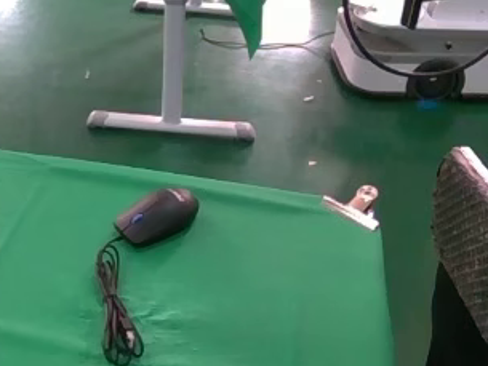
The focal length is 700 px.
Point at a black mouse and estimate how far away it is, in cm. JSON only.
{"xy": [160, 216], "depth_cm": 81.7}
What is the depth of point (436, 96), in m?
2.469
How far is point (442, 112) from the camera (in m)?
2.427
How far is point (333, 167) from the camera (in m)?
2.129
